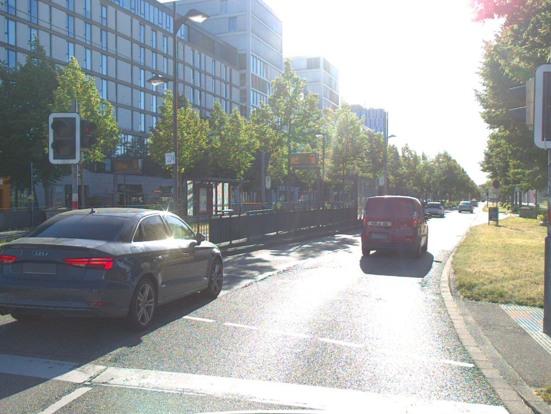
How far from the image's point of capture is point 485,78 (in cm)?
2878

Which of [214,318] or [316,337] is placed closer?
[316,337]

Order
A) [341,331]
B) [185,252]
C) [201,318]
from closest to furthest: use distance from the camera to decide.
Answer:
[341,331], [201,318], [185,252]

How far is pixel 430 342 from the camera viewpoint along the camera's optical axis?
6499 millimetres

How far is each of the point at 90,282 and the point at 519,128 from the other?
26416 mm

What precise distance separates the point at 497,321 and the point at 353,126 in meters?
27.8

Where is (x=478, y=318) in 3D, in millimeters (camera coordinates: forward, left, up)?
(7848, -2854, -1492)

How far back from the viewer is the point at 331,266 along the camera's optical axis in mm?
13847

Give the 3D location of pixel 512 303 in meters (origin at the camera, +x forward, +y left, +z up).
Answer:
(9.01, -3.82, -1.48)

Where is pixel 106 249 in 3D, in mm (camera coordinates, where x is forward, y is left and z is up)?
(6025, 1831, -443)

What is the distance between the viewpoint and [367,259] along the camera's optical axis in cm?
1572

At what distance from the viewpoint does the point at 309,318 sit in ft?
24.7

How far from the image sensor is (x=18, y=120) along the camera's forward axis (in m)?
39.2

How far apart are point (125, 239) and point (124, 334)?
39.6 inches

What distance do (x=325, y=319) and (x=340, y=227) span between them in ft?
75.2

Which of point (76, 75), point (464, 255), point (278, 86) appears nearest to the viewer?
point (464, 255)

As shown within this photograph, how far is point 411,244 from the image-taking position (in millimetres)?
15778

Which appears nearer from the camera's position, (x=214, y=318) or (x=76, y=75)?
(x=214, y=318)

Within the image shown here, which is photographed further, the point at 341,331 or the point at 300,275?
the point at 300,275

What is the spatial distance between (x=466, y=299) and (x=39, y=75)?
38.1 metres

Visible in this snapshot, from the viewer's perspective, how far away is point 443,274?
1282cm

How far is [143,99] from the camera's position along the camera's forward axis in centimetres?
7744

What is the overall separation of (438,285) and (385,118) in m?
38.7
